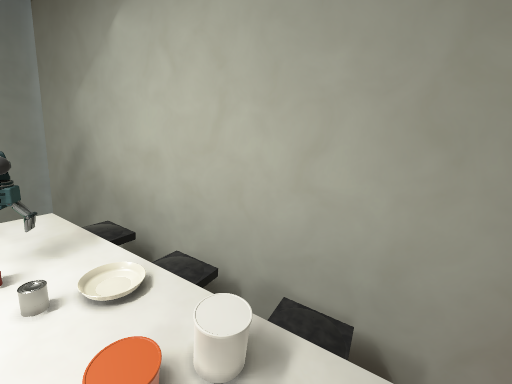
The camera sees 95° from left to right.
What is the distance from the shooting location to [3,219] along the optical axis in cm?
268.3

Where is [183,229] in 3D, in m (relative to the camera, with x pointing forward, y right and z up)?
(1.832, -0.561, -0.290)

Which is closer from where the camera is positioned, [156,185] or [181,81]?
[181,81]

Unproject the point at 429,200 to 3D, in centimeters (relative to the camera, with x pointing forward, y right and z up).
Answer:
(104.7, 76.6, -3.8)

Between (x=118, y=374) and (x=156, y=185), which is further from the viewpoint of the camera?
(x=156, y=185)

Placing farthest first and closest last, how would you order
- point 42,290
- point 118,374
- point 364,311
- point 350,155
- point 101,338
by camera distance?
point 364,311 → point 350,155 → point 42,290 → point 101,338 → point 118,374

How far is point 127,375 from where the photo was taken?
61.0cm

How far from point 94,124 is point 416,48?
245.7 centimetres

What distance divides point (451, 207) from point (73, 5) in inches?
122.22

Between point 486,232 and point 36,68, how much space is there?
411.8cm

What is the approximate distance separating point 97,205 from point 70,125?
0.85 m

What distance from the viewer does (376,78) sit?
42.05 inches

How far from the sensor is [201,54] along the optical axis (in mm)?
1495

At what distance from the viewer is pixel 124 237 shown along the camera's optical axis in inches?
69.19

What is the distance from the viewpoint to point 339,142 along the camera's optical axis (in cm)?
118.7

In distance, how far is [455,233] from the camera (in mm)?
1021

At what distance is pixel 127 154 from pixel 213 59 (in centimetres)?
111.6

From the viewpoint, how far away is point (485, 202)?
3.142ft

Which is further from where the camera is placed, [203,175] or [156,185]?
[156,185]

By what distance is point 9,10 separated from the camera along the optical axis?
240.4cm

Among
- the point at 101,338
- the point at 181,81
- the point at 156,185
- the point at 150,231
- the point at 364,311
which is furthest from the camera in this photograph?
the point at 150,231

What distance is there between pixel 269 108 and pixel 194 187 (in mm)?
774

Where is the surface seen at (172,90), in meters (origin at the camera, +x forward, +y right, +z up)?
(1.658, -0.584, 0.710)
